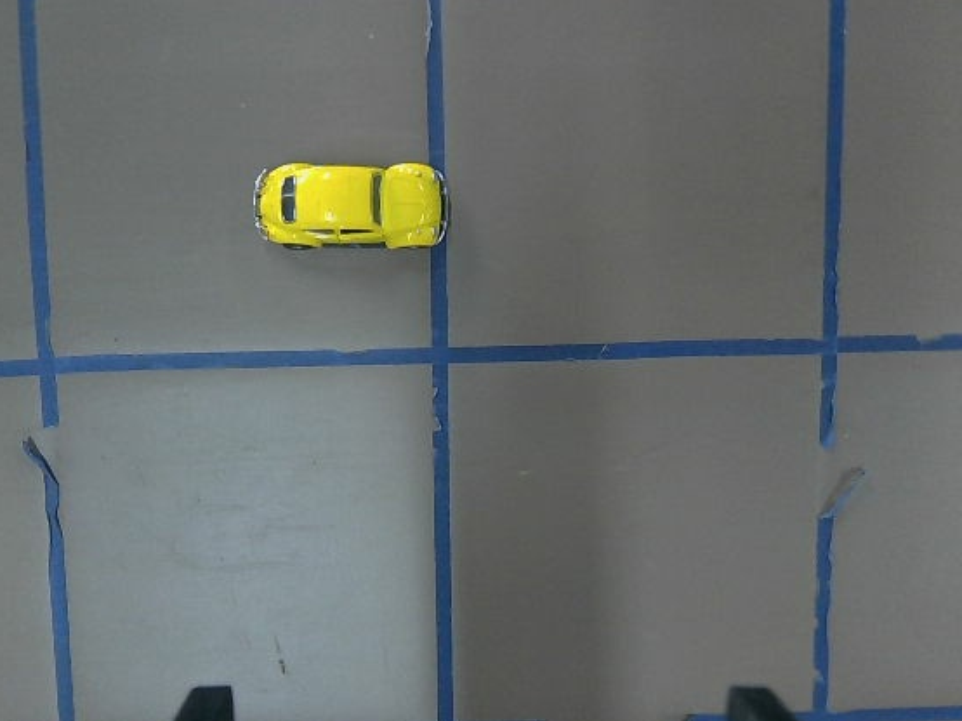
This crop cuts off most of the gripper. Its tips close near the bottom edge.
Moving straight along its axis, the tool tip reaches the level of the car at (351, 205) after 30.4 cm.
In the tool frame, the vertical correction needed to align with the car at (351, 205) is 14.4 cm up.
